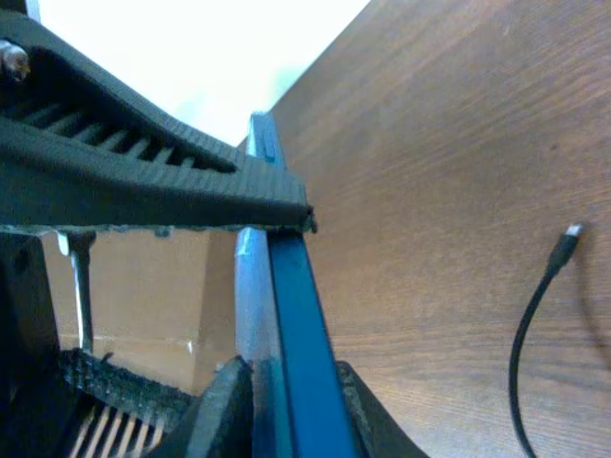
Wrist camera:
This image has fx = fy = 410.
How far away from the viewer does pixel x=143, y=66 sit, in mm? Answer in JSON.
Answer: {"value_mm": 650}
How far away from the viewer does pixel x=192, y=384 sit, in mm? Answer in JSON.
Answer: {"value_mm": 855}
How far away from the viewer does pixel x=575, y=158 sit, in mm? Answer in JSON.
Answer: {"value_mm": 250}
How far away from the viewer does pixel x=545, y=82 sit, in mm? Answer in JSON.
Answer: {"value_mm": 277}
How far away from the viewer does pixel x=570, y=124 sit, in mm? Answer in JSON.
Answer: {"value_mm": 257}
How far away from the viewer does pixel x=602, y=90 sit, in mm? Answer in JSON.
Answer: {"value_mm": 244}
